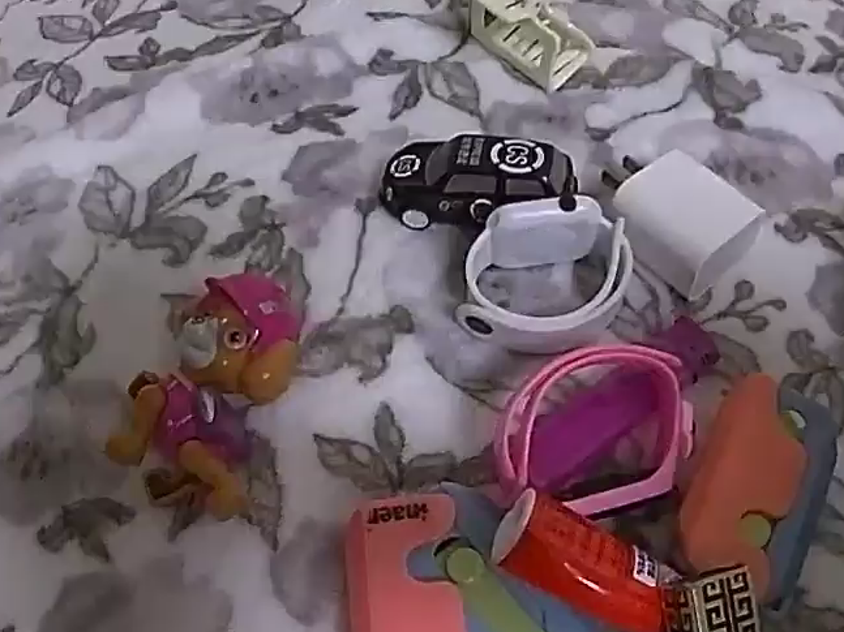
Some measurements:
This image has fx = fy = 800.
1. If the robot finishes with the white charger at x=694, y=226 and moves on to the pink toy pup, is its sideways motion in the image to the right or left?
left
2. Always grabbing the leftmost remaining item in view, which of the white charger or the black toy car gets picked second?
the white charger
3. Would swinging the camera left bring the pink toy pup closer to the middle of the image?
yes
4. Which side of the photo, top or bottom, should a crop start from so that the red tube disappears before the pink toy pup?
bottom
